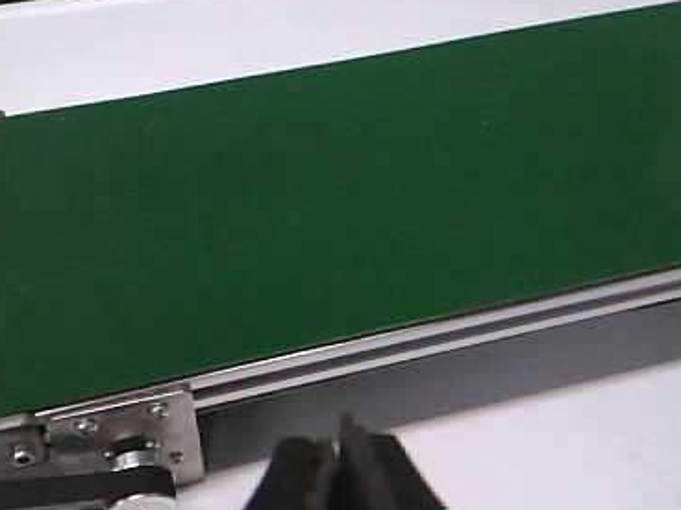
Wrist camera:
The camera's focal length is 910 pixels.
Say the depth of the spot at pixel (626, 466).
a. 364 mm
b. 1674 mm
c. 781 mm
a. 364 mm
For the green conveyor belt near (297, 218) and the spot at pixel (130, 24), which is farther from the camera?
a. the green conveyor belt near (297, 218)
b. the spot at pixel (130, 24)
b. the spot at pixel (130, 24)
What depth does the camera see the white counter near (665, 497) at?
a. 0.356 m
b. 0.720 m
a. 0.356 m
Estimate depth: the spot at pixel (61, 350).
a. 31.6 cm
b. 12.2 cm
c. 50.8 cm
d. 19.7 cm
a. 31.6 cm
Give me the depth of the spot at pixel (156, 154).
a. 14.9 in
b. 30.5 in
a. 14.9 in
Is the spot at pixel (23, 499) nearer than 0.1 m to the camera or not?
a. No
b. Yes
a. No
